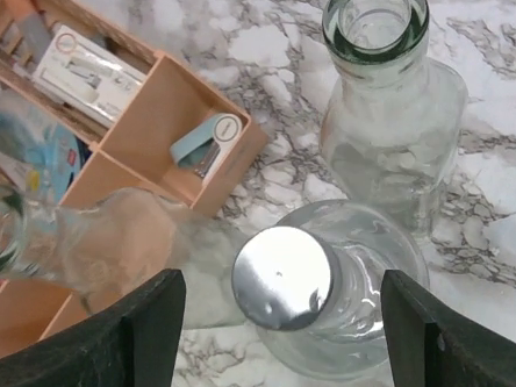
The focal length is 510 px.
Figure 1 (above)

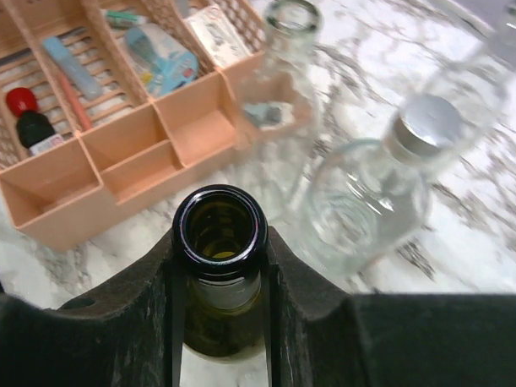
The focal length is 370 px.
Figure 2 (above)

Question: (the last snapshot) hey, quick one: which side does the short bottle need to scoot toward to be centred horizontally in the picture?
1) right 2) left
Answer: 2

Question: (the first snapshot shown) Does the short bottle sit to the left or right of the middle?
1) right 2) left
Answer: 2

